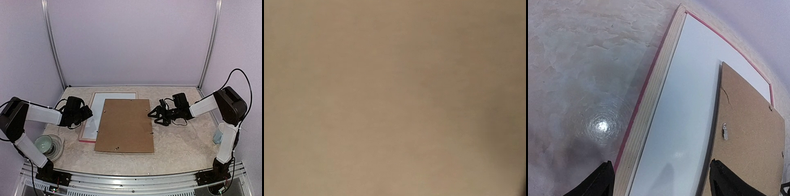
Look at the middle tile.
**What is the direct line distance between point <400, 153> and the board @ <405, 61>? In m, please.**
0.034

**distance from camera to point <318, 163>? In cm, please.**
21.7

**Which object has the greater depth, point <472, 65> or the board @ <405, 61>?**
board @ <405, 61>

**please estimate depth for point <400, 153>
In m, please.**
0.153

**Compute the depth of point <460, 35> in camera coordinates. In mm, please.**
125

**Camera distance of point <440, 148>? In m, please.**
0.134

